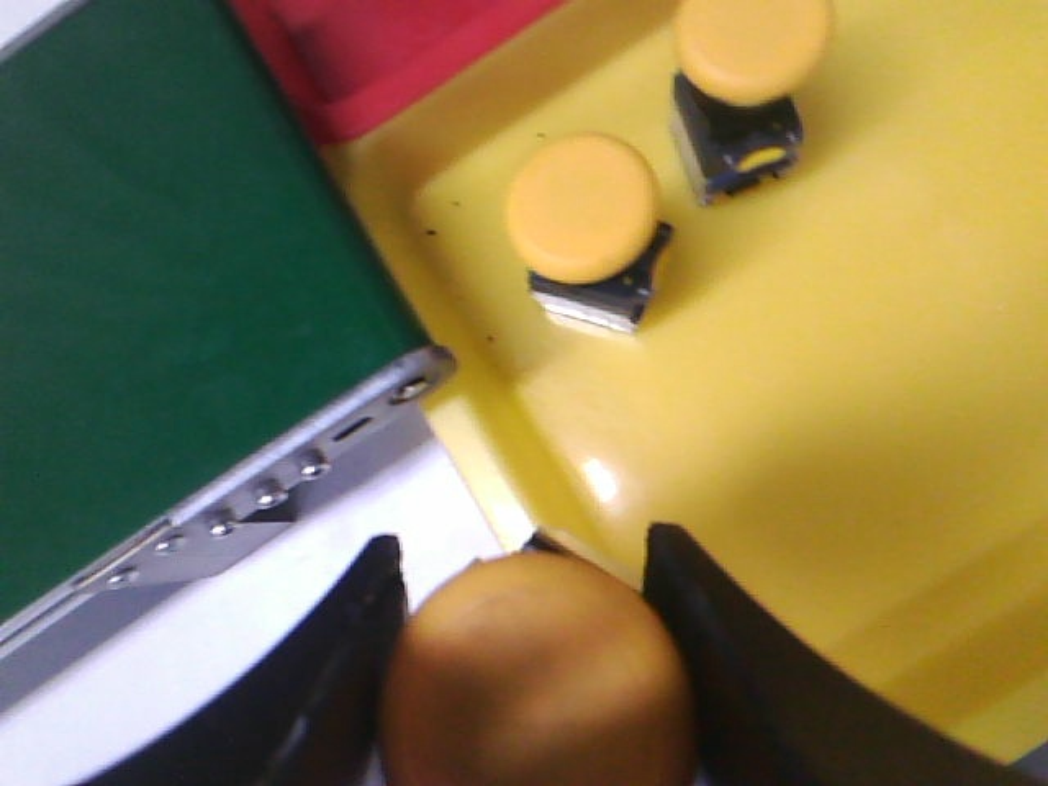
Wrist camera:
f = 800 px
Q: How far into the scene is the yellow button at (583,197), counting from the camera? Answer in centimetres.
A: 19.4 cm.
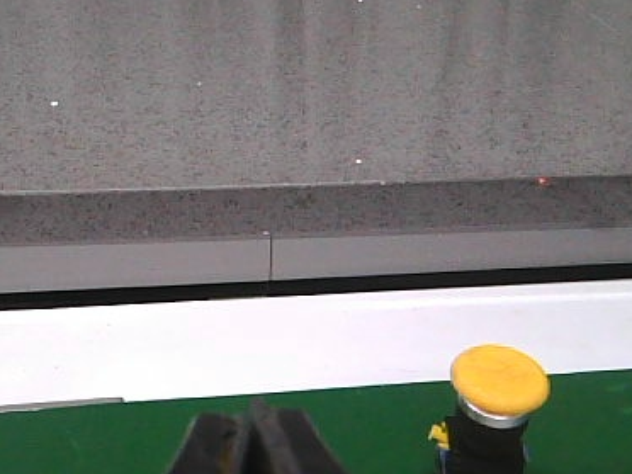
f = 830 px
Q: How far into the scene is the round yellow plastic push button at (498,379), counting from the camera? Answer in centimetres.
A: 34.6 cm.
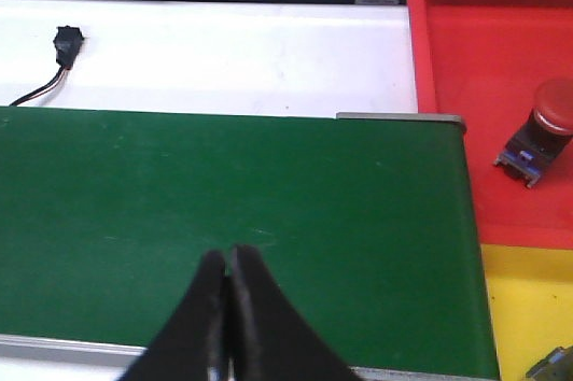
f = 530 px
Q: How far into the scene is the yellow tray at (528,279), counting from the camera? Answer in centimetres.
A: 33.8 cm.
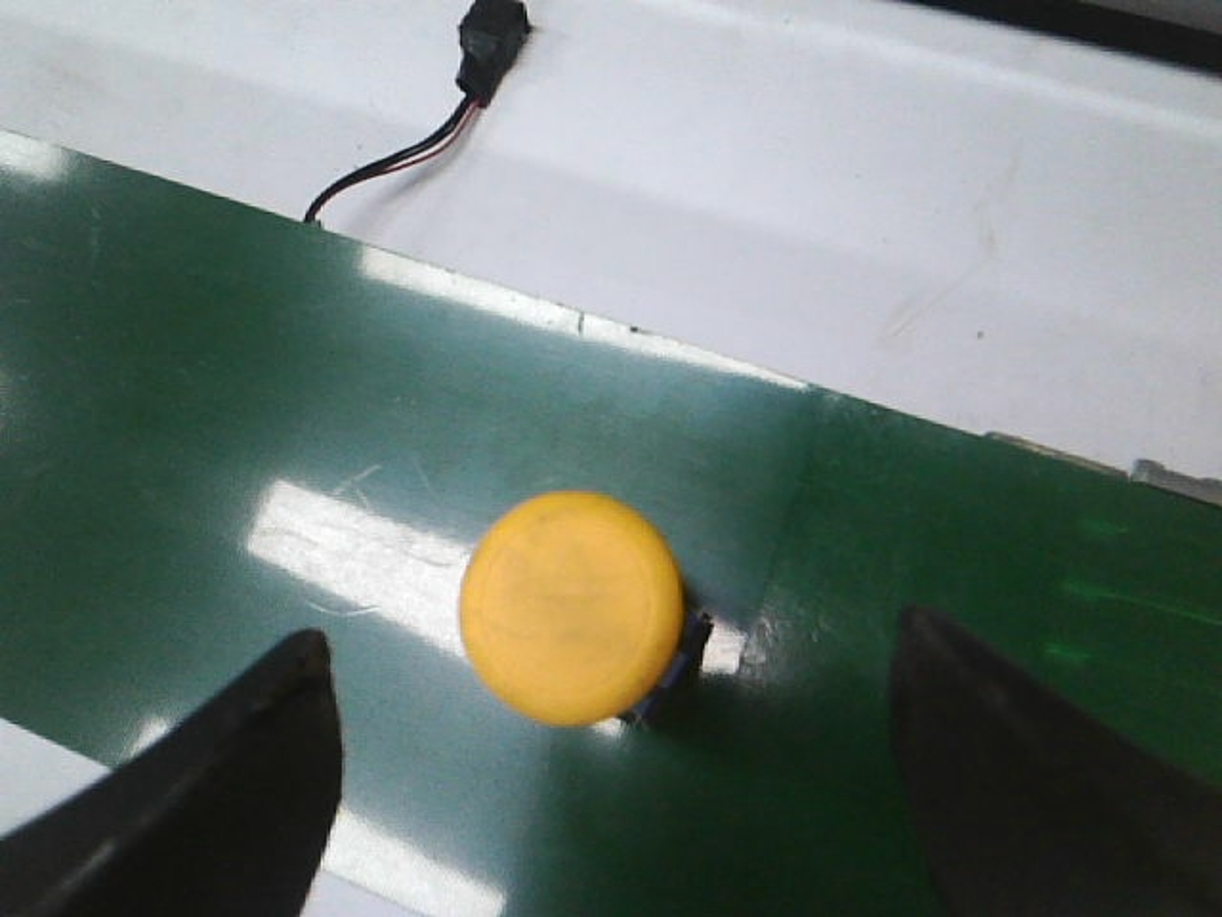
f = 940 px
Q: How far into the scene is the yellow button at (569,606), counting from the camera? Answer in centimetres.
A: 15.1 cm.
